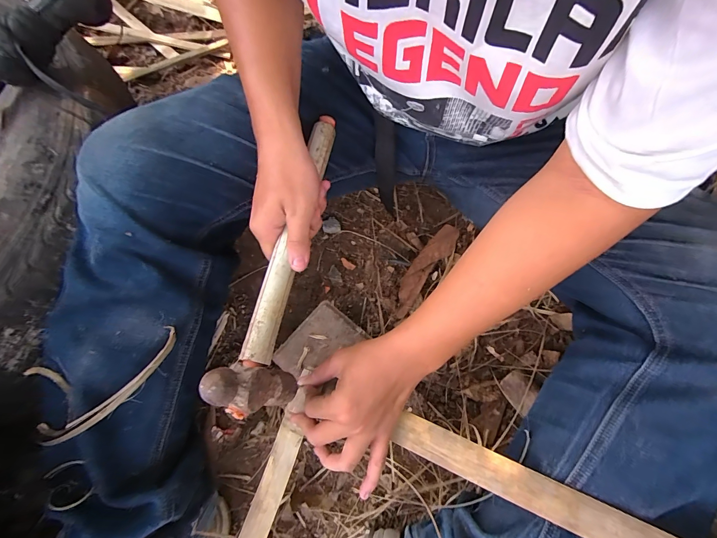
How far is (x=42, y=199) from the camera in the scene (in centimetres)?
32.1

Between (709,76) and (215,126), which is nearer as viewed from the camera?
(709,76)

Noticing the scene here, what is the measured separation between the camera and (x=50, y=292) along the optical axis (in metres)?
0.328

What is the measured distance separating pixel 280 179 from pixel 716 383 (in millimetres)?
399

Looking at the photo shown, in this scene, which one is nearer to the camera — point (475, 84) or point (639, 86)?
point (639, 86)

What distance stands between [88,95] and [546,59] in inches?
17.90

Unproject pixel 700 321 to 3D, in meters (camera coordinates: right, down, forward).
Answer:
(0.295, 0.045, 0.291)

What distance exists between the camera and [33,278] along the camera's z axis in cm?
31.3

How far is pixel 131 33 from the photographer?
66.6 cm

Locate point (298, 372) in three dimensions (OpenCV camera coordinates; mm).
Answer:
(-70, 121, 397)

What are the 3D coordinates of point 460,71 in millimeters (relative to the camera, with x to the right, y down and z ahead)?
(79, -153, 261)

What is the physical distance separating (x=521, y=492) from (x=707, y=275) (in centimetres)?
25.1

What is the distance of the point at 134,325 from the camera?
0.322 meters

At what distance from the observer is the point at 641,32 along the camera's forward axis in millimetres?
186

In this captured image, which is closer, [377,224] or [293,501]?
[293,501]

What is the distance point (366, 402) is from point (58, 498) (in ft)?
0.955

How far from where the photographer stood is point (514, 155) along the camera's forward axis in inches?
14.70

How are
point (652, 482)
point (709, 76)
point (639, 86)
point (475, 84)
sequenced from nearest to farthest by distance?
point (709, 76) < point (639, 86) < point (475, 84) < point (652, 482)

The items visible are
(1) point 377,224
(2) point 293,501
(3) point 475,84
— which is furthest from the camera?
(1) point 377,224

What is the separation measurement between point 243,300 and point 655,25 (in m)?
0.491

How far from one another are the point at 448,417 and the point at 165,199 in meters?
0.419

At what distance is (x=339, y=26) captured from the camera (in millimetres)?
260

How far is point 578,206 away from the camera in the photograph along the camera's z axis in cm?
24.8
